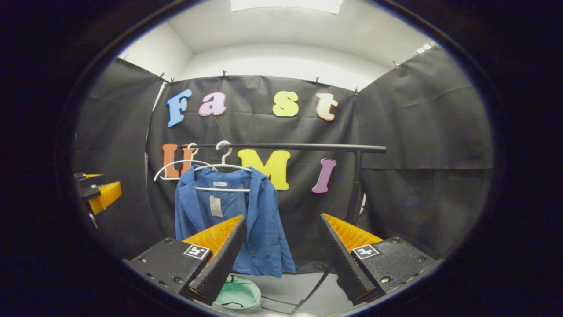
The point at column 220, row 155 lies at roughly 90 centimeters from the camera.
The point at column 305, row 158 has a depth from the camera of 100 centimeters.
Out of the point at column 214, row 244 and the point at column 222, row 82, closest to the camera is the point at column 214, row 244.
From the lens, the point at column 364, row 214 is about 93 centimeters away.
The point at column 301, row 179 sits 98 centimeters from the camera.
